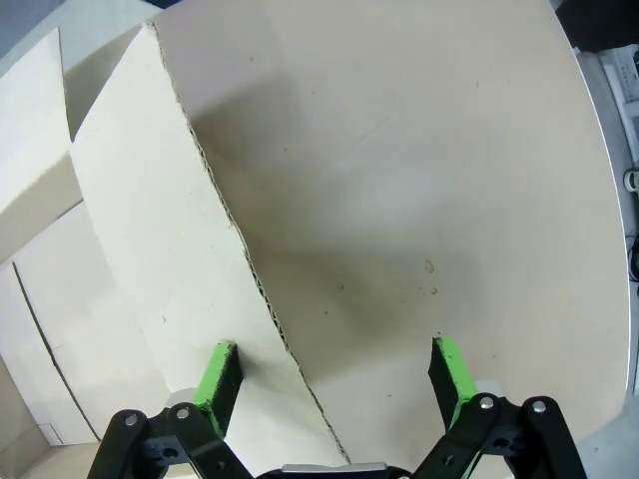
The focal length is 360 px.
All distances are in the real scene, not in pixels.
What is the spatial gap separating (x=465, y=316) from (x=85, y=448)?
16.91 inches

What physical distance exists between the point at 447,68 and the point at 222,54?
19.3 cm

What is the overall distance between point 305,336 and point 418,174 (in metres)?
0.161

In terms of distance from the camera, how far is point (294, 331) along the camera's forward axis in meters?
0.301

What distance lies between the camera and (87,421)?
0.324 metres

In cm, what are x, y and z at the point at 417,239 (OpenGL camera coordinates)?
(8.1, 0.8, -27.6)

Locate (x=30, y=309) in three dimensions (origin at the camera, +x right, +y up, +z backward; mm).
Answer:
(-319, -66, -317)

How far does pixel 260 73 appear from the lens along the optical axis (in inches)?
11.08

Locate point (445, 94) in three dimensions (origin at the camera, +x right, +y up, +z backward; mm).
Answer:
(104, 124, -257)

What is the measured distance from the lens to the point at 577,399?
0.864ft

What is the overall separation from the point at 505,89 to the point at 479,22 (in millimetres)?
64

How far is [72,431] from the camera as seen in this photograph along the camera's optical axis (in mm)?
330

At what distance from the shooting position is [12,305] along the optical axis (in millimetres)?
320

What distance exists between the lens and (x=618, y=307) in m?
0.246

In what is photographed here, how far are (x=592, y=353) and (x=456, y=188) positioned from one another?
205 millimetres

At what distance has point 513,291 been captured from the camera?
266 mm

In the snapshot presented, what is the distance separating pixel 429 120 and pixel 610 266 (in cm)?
20.7

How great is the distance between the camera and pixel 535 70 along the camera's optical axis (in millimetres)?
238
